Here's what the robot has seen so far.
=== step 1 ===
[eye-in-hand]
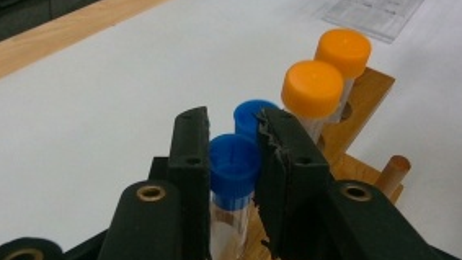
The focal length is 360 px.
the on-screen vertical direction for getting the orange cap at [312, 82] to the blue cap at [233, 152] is down
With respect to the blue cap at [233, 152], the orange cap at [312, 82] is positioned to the right in the frame.
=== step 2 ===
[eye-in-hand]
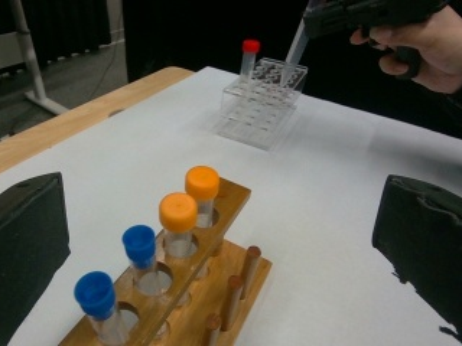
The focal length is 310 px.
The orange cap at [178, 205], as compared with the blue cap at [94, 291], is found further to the right in the image.
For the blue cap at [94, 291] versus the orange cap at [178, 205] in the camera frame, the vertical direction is down.
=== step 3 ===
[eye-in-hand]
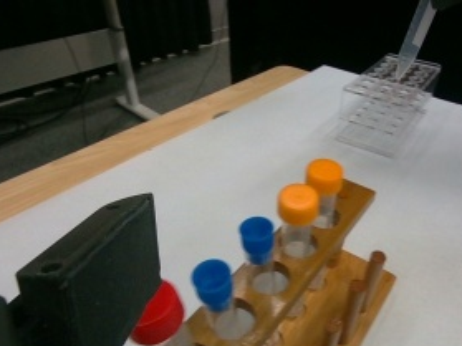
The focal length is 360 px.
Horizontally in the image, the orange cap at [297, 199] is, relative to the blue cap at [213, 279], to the right.
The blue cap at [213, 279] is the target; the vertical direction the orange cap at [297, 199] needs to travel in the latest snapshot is down.
